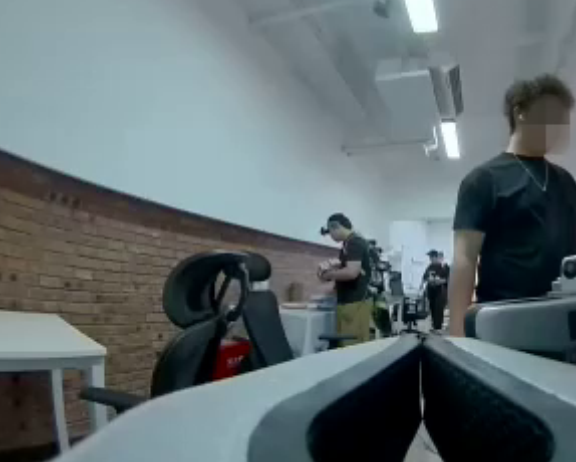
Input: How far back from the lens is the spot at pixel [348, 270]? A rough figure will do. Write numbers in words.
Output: Two hundred forty-three centimetres.
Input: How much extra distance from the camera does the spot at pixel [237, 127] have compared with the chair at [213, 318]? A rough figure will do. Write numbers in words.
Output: One hundred seventy-nine centimetres.
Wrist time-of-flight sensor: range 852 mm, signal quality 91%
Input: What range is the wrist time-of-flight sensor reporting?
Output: 852 mm
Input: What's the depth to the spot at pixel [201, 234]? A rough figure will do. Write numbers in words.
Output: Two hundred forty-four centimetres.
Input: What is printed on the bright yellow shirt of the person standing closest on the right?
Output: The person closest on the right is wearing a black shirt, not a yellow one.
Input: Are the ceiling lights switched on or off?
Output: The ceiling lights are switched on.
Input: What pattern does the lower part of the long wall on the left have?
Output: Brown brick pattern
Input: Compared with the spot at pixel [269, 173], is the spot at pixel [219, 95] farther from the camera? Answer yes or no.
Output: No.
